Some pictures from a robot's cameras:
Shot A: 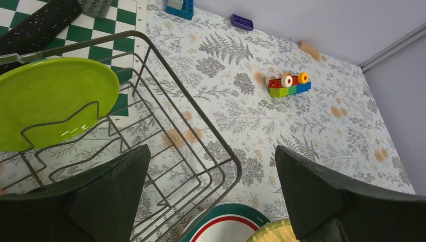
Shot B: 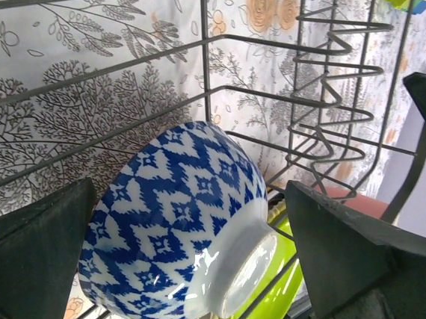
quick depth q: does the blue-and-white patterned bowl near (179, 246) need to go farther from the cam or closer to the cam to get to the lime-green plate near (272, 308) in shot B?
Farther
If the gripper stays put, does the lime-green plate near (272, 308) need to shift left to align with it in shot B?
Yes
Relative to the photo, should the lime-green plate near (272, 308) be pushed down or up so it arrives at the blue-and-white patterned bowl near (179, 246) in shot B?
Up
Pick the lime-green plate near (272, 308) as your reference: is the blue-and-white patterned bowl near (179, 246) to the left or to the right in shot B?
Left
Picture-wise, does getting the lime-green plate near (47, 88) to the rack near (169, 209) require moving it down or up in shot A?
Down
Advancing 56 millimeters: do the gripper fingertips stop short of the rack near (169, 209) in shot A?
No
